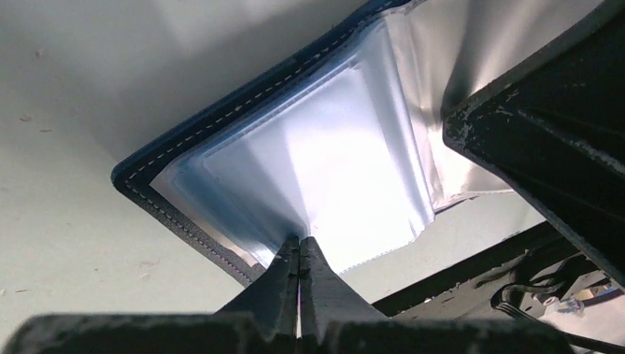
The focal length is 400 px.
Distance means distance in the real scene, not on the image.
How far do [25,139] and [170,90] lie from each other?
0.121ft

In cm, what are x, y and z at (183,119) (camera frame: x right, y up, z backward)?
(-3.5, 1.6, -10.9)

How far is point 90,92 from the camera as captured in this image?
0.095 meters

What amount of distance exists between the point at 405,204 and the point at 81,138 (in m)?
0.112

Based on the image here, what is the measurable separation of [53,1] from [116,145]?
3.7 centimetres

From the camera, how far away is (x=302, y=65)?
110 millimetres

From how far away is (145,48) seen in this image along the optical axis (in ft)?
0.308

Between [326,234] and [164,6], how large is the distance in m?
0.093

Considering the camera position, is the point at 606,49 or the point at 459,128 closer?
the point at 606,49

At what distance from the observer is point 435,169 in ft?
0.514

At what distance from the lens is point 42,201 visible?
10.8cm

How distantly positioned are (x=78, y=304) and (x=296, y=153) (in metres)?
0.095

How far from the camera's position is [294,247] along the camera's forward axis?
0.128 m

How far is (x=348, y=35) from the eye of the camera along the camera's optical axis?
11.0 centimetres

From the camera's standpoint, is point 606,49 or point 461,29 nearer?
point 606,49

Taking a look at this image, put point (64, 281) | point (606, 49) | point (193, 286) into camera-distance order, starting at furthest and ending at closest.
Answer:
point (193, 286)
point (64, 281)
point (606, 49)

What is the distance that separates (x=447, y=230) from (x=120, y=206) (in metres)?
0.146

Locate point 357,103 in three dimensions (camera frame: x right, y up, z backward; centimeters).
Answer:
(1.3, 2.2, -11.9)

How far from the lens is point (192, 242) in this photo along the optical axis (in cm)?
13.4

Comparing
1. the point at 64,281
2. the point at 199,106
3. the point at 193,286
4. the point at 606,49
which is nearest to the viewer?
the point at 606,49

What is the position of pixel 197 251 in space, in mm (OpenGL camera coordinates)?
(-41, -27, -143)

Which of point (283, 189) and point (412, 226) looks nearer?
point (283, 189)

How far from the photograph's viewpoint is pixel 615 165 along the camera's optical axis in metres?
0.091
